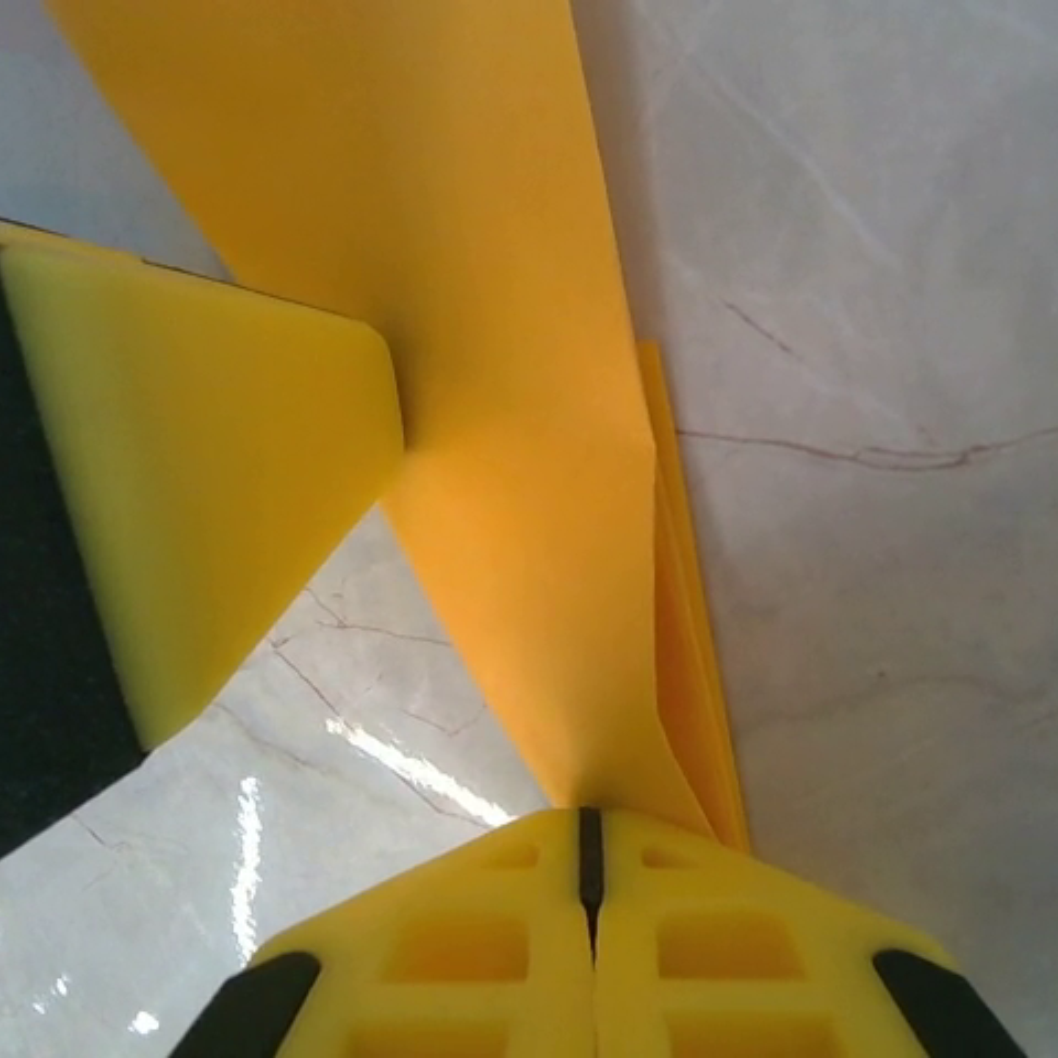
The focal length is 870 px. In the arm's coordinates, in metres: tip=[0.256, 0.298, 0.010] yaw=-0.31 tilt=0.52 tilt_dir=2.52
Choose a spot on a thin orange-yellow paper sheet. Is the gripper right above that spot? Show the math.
Thin orange-yellow paper sheet: pixel (382, 159)
Spot straight below the gripper: (605, 845)
Offset right in the picture: about -0.022 m
Offset up in the picture: about 0.071 m
Picture right, in the arm's axes = (cos(yaw), sin(yaw)) = (cos(-0.31), sin(-0.31)) = (0.952, -0.305)
Picture up, in the arm's axes = (-sin(yaw), cos(yaw)) = (0.305, 0.952)
Move = offset right * picture right + offset up * picture up = -0.022 * (0.952, -0.305) + 0.071 * (0.305, 0.952) = (0.001, 0.074) m
Target = tip + move = (0.256, 0.298) + (0.001, 0.074) = (0.257, 0.372) m
Length of the move = sqrt(0.001^2 + 0.074^2) = 0.074 m
Lined up (within 0.02 m)? 0.074 >= 0.02, so no
